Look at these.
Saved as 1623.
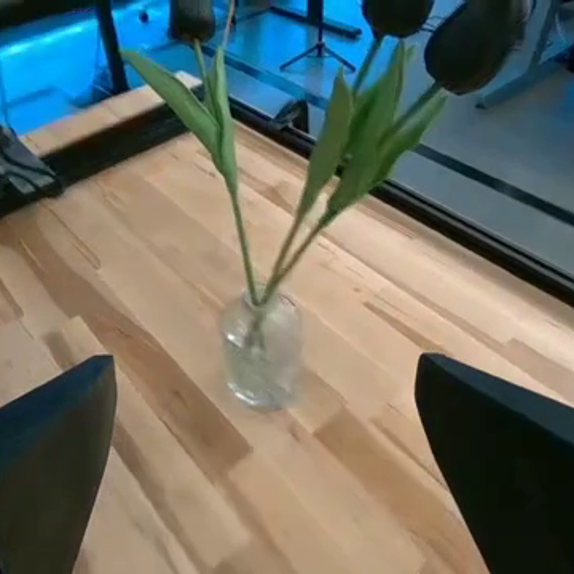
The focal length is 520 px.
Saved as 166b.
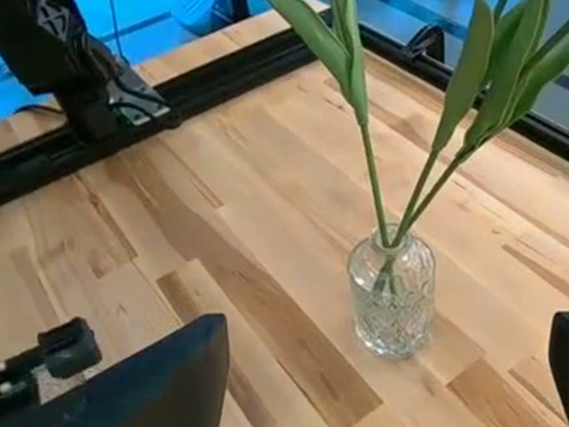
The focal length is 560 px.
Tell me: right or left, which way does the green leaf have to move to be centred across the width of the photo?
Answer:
left
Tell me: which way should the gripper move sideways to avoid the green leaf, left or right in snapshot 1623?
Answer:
right
